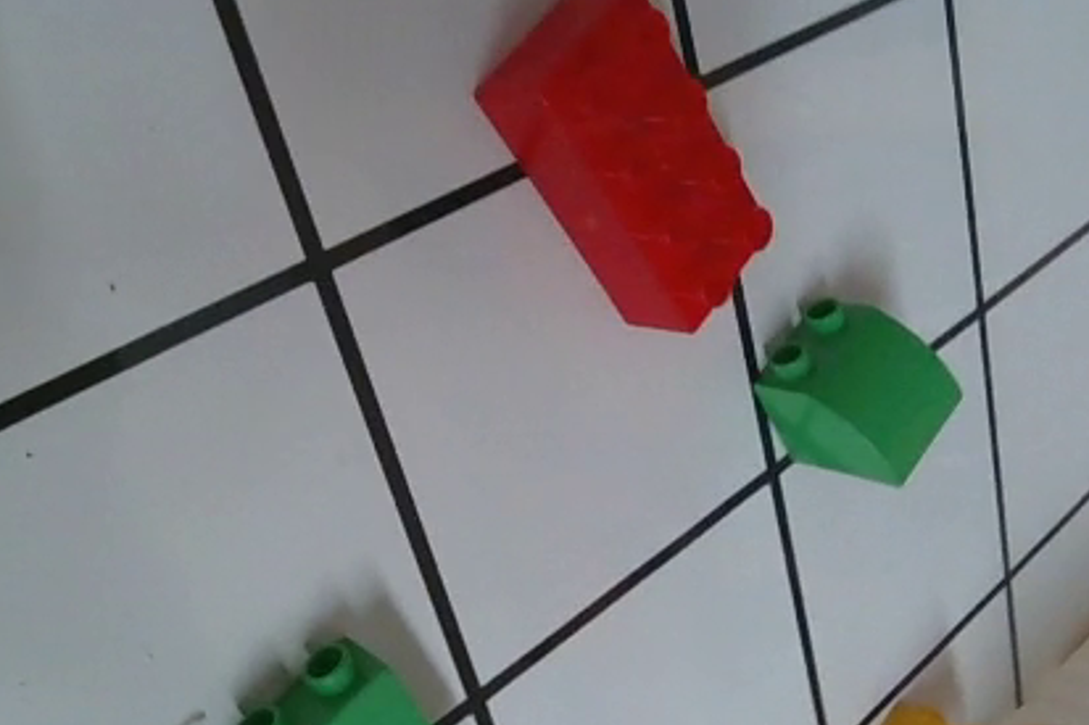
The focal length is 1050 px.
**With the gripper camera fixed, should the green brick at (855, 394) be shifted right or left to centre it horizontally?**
left

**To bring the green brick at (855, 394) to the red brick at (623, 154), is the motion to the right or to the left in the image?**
left

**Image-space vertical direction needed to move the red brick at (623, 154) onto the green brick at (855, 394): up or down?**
down

